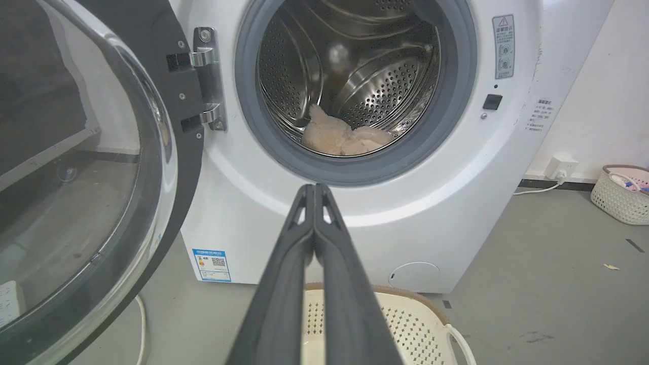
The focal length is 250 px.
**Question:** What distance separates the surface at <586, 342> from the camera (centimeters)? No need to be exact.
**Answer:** 52 centimeters

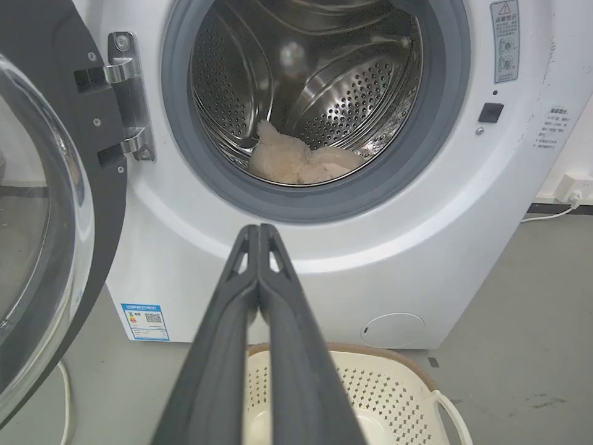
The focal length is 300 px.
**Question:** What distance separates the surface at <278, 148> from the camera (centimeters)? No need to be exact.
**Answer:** 54 centimeters

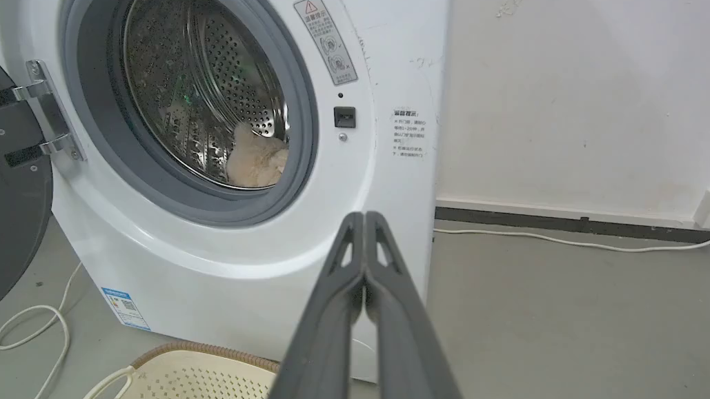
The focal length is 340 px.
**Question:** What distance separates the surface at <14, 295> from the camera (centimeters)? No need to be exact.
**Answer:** 81 centimeters

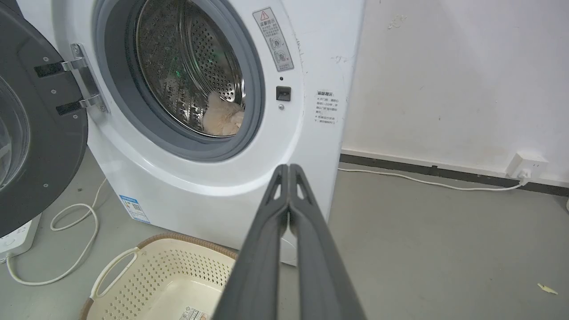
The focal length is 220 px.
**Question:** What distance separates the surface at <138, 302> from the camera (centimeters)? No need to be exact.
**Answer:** 48 centimeters

